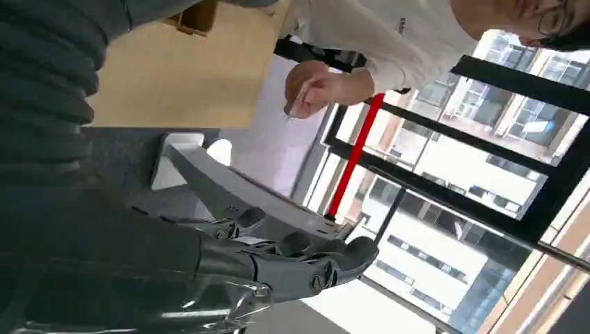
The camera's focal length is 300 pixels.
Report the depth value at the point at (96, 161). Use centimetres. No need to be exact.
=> 121 cm
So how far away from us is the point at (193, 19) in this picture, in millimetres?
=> 335 mm
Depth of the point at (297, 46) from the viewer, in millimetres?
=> 946 mm
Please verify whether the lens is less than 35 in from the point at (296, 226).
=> no
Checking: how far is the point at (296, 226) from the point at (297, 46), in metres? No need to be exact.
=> 0.73 m
